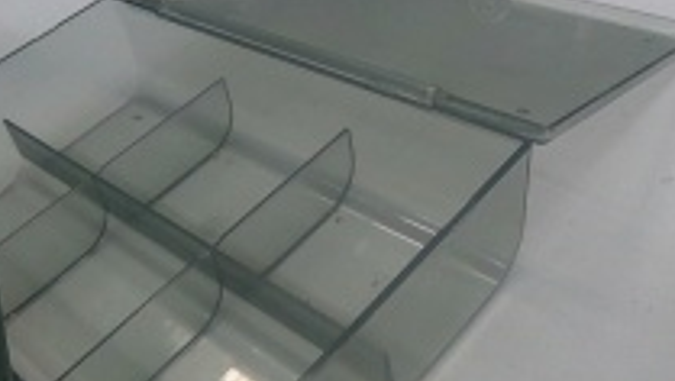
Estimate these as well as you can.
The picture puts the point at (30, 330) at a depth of 0.211 m.
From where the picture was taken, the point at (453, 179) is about 0.202 m away.
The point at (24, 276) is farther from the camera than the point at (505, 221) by 0.039 m.
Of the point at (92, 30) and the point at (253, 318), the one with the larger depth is the point at (92, 30).
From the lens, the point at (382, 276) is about 0.207 m away.
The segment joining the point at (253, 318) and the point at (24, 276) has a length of 0.080 m.
